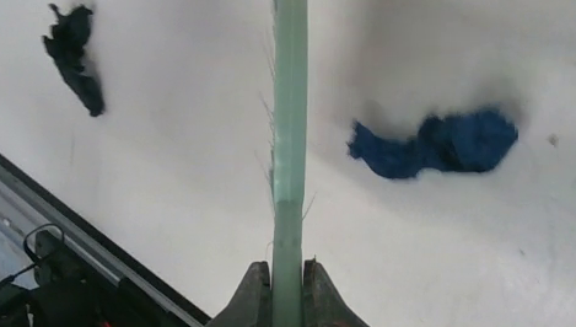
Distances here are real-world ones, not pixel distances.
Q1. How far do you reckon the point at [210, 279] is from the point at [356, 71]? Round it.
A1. 21 cm

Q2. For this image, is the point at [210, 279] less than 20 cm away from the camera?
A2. no

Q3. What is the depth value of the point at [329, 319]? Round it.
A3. 10 cm

